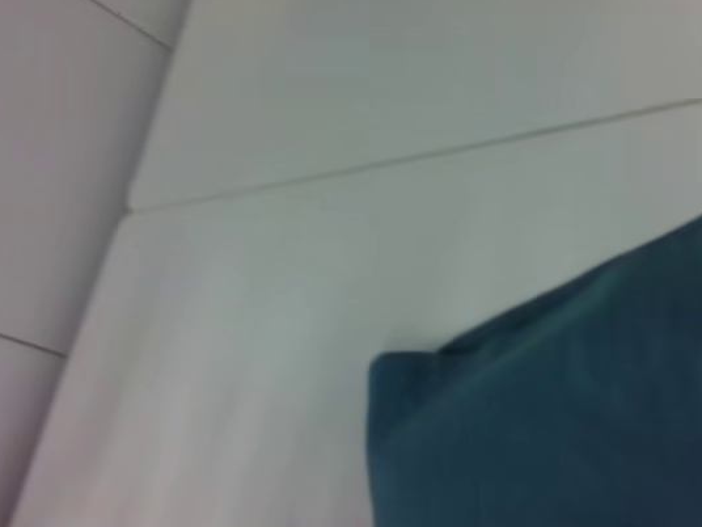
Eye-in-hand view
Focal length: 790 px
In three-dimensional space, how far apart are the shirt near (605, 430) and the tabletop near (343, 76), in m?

0.393 m

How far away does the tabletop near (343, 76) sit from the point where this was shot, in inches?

26.2 in

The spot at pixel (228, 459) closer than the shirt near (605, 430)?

No

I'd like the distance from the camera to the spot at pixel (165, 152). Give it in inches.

33.6 in

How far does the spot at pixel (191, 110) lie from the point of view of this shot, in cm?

84.5 cm

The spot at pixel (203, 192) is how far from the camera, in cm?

76.7 cm

